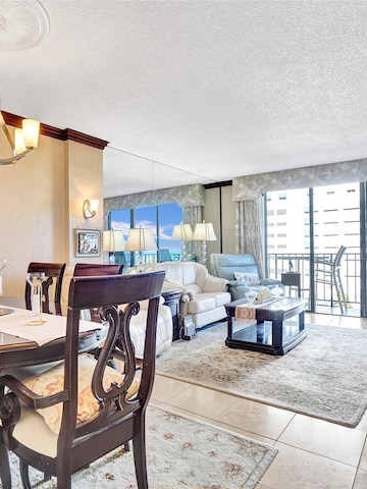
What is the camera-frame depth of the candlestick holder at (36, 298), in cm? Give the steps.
Edge pixels: (36, 271), (36, 325)
Physical size across the view: about 29.5 cm
Apparent size = 325 - 271 = 54 px
Focal length: about 340 px
Depth = focal length * physical size / apparent size = 340 * 29.5 / 54 = 185.7 cm
